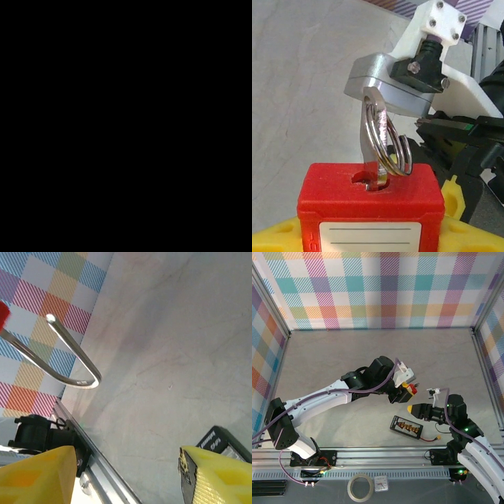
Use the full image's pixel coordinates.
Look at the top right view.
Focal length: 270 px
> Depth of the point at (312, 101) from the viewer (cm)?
Roughly 38.0 centimeters from the viewpoint.
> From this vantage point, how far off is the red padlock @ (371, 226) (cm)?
6.8 centimeters or so.
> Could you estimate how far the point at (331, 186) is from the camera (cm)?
It's roughly 7.2 centimeters from the lens.
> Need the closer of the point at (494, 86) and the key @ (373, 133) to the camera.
The key @ (373, 133).
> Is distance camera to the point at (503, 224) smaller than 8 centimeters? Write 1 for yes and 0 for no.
0
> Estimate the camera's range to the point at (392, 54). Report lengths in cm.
Approximately 13.5 centimeters.
